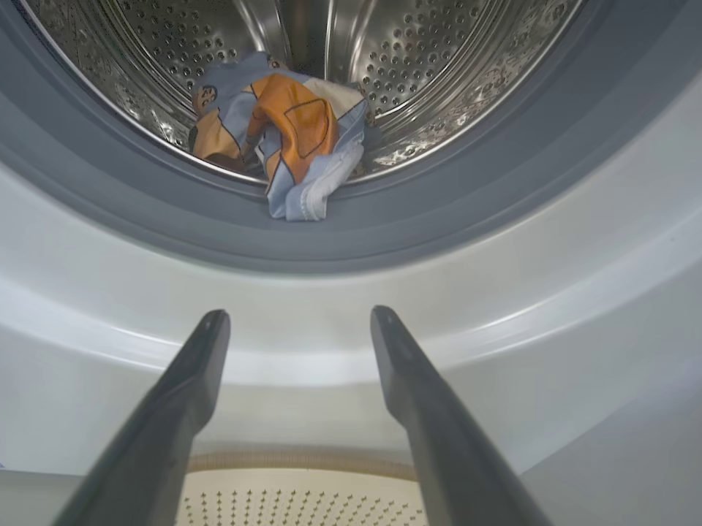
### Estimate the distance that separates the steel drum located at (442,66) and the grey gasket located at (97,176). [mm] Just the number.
442

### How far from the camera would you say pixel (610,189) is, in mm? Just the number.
182

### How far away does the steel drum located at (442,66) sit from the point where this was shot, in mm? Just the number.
460

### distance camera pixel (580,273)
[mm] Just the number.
212

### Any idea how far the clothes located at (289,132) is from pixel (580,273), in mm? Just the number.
183

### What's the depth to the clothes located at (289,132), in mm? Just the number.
209

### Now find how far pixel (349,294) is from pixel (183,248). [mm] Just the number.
93

